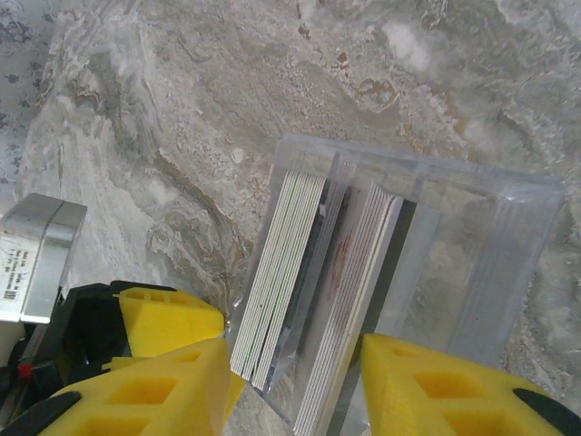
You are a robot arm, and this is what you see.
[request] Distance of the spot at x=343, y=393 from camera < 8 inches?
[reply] yep
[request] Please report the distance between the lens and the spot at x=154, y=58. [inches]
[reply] It's about 11 inches away.
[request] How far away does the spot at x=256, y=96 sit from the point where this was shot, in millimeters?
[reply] About 221 millimeters.
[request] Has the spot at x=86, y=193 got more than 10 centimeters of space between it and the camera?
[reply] yep
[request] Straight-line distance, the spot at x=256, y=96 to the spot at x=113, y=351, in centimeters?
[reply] ~17 centimeters
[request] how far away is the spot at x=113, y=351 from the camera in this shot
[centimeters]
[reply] Maybe 20 centimeters.
